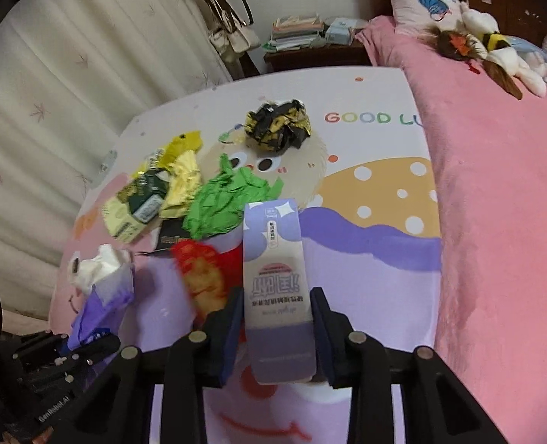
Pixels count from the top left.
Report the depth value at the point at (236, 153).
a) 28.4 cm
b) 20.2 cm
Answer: a
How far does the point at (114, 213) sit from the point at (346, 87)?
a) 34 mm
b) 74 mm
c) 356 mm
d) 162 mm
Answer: c
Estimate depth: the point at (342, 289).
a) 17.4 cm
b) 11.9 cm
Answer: a
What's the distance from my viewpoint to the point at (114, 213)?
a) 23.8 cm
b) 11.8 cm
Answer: a
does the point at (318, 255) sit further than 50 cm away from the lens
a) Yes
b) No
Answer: b
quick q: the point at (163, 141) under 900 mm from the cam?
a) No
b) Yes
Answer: b
